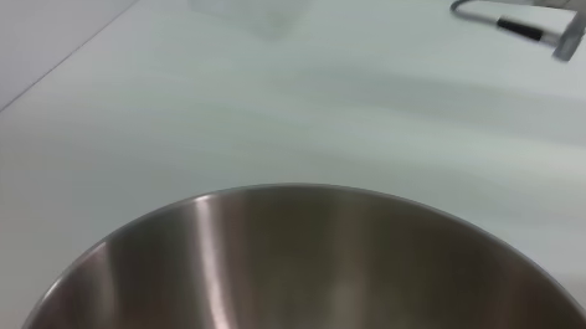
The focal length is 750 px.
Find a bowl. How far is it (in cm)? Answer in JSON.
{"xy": [381, 287], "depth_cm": 37.2}
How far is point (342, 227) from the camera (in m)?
0.373
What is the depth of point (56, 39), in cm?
67.4
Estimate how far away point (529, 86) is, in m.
0.629
